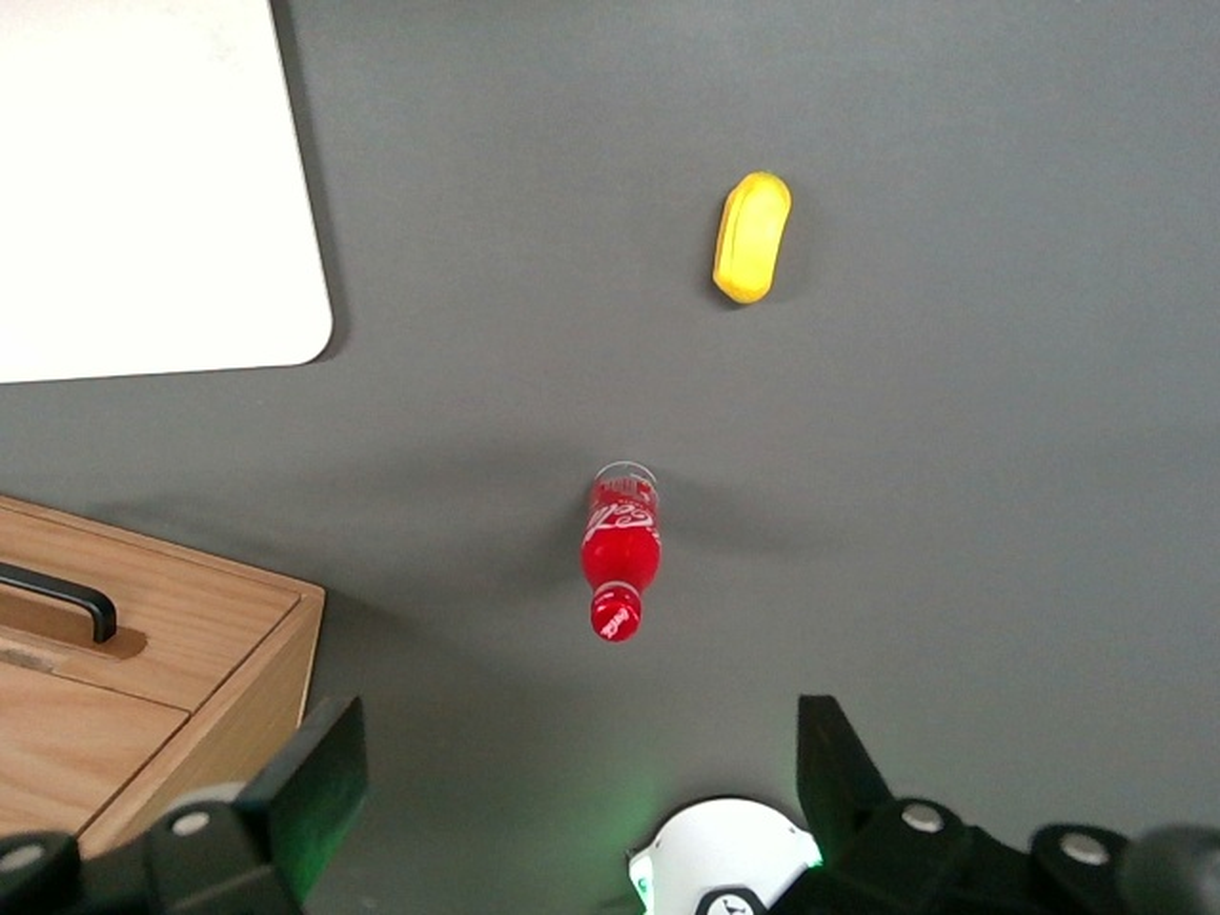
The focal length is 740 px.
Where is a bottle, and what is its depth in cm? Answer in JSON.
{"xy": [620, 553], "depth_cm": 44.8}
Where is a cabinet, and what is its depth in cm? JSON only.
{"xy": [136, 668], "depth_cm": 46.9}
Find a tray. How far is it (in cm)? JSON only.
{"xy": [153, 193], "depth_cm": 50.7}
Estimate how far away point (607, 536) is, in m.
0.459
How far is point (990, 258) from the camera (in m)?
0.511
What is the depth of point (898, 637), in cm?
61.5
